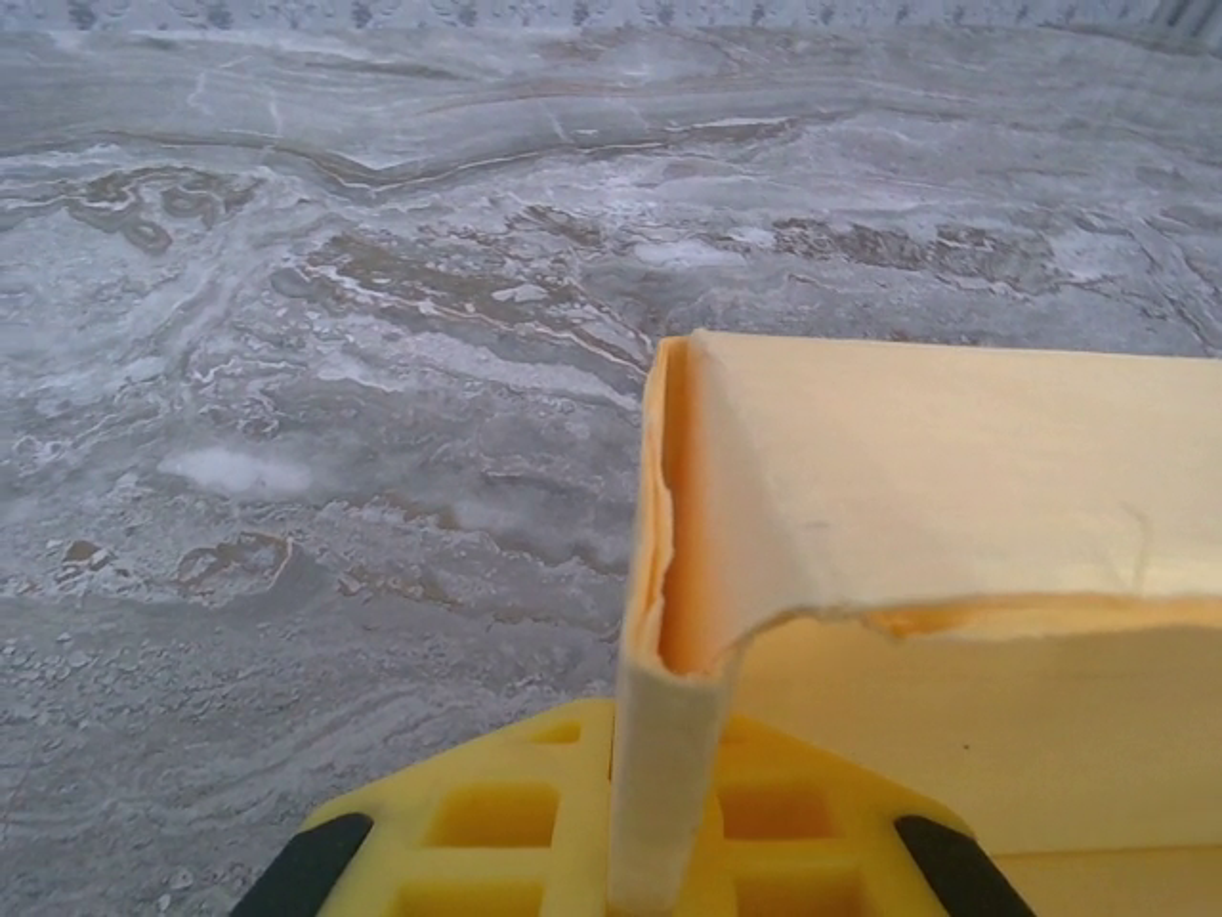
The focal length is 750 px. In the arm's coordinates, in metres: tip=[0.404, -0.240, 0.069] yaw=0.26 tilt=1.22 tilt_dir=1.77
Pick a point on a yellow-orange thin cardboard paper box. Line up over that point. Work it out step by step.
Yellow-orange thin cardboard paper box: pixel (936, 558)
Going straight down, the gripper lands at: (630, 741)
Offset right in the image ≈ 0.010 m
Offset up in the image ≈ -0.012 m, after correcting for the viewing angle (in raw pixels, the point is above the landing spot)
Image right, in the arm's axes = (cos(yaw), sin(yaw)) = (cos(0.26), sin(0.26)) = (0.966, 0.257)
Image up, in the arm's axes = (-sin(yaw), cos(yaw)) = (-0.257, 0.966)
Move = offset right × image right + offset up × image up = 0.010 × (0.966, 0.257) + (-0.012) × (-0.257, 0.966) = (0.013, -0.009) m
Target = tip + move = (0.404, -0.240) + (0.013, -0.009) = (0.417, -0.249) m
Length of the move = √(0.013² + (-0.009)²) = 0.016 m
Lined up to begin with (within 0.02 m)? 0.016 < 0.02, so yes
